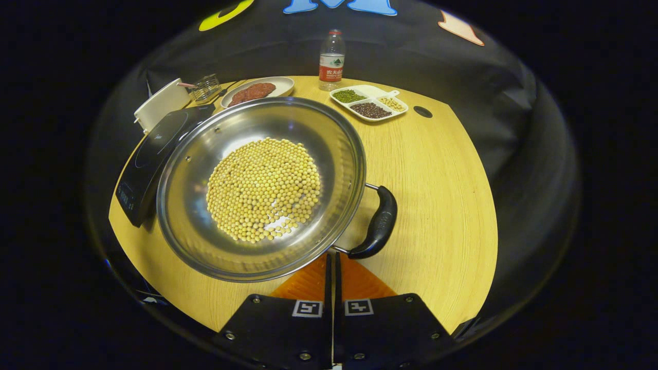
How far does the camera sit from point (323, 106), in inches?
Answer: I'd estimate 7.8 inches.
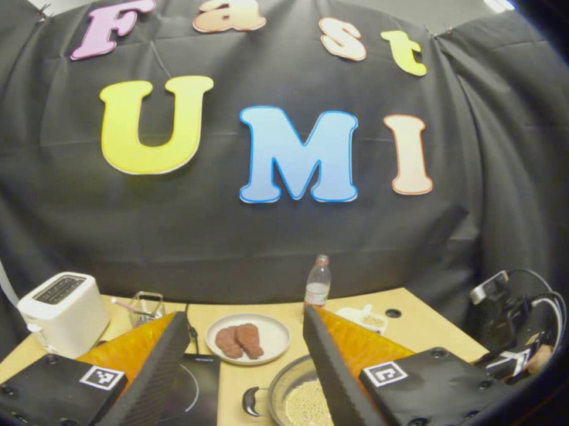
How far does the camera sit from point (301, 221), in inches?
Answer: I'd estimate 29.6 inches.
